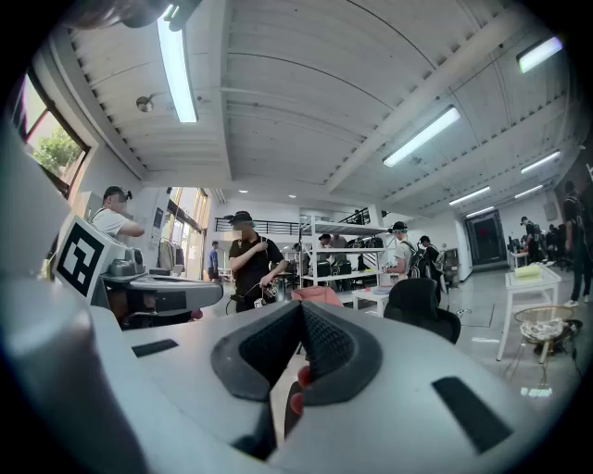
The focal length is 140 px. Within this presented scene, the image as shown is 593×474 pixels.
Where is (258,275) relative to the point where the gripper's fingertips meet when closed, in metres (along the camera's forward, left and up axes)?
(1.233, 0.409, -0.389)

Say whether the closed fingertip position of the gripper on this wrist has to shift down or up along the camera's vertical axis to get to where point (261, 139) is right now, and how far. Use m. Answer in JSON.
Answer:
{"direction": "up", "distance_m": 1.394}

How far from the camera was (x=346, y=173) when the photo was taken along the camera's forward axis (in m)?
2.27

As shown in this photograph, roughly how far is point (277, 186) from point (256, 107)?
1.54m

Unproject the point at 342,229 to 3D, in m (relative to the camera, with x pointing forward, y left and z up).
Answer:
(2.550, -0.792, 0.049)

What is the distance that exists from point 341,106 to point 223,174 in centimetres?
228.9

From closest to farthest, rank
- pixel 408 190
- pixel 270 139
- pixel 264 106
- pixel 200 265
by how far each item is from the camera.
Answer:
pixel 264 106 → pixel 270 139 → pixel 408 190 → pixel 200 265

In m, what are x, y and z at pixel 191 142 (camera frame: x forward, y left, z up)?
(1.597, 1.675, 1.382)

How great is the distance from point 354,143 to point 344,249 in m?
1.66

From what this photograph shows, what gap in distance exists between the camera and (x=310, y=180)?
2836mm

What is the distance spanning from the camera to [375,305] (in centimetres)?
270.9

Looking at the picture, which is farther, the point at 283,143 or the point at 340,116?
the point at 283,143

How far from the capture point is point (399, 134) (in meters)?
1.53

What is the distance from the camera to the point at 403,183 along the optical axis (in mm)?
2777

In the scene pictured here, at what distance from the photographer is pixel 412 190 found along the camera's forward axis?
2756mm

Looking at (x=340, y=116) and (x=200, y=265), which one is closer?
(x=340, y=116)

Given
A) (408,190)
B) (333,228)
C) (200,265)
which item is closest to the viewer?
(333,228)

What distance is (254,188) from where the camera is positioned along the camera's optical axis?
2573 mm

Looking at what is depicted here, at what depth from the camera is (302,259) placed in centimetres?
249.9

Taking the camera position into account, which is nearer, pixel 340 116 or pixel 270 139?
pixel 340 116

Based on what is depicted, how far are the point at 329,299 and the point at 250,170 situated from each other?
8.558ft

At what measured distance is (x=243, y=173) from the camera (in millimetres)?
2523

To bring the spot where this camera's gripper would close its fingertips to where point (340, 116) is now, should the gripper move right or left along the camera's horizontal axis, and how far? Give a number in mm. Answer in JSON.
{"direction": "right", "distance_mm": 508}

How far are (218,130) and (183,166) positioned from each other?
1402mm

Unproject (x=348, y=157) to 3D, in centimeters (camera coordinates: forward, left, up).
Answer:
(214.3, -82.9, 126.1)

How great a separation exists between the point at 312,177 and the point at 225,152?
168.5cm

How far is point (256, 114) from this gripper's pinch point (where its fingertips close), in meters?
2.02
